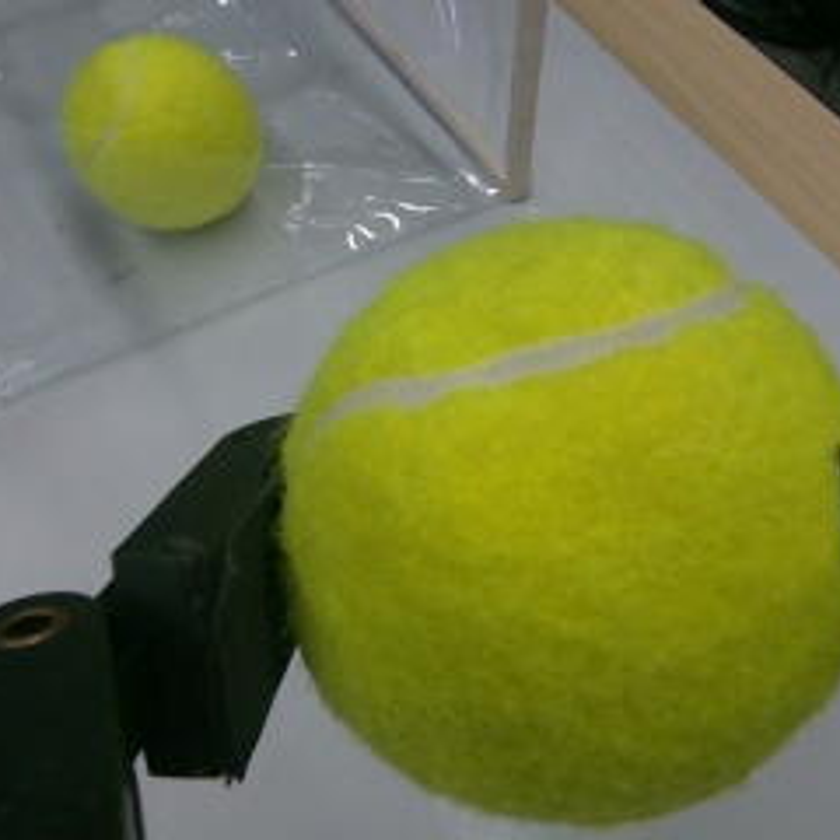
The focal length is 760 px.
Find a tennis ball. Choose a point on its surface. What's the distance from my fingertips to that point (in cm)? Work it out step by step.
Where the fingertips would meet: at (555, 463), depth ≈ 11.2 cm
Tennis ball: at (159, 117), depth ≈ 24.8 cm
Forward = object depth − fingertip depth = 24.8 − 11.2 = 13.6 cm
Right of the fingertips ≈ -11.9 cm
Down from the fingertips ≈ -10.6 cm
Distance = √(forward² + right² + down²) = √(13.6² + (-11.9)² + (-10.6)²) = 21.0 cm
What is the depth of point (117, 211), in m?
0.275
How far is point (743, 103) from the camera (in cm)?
39.2
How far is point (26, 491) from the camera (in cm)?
24.2
